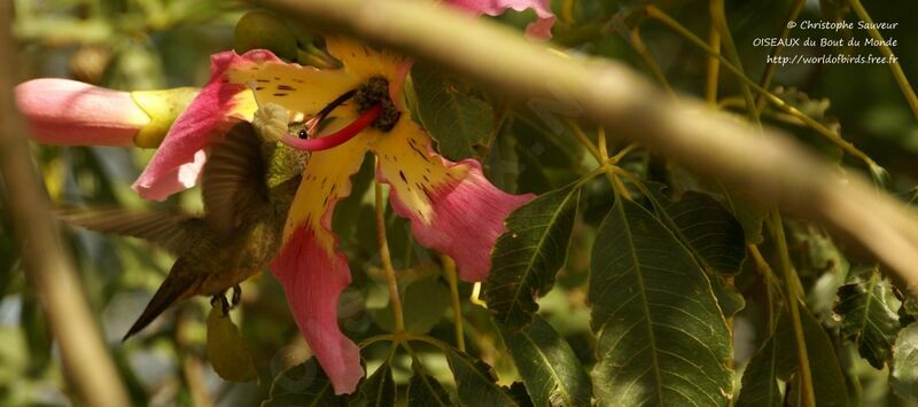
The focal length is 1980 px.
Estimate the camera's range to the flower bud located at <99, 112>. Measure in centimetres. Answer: about 63.1 cm
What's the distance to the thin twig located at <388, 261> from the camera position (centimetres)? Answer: about 62.9 cm
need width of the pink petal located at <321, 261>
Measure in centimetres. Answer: about 2.4 cm
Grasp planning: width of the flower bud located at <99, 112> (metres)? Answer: about 0.018 m
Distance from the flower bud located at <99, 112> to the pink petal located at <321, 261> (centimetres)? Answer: about 8.5 cm
